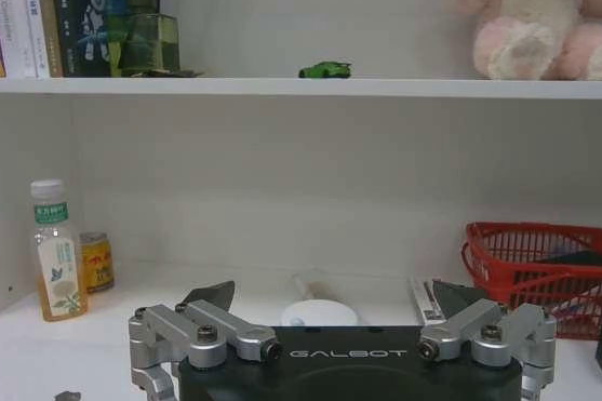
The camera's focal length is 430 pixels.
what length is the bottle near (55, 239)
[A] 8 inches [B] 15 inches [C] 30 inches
A

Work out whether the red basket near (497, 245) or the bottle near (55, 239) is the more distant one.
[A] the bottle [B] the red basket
B

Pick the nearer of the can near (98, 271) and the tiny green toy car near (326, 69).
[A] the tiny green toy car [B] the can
A

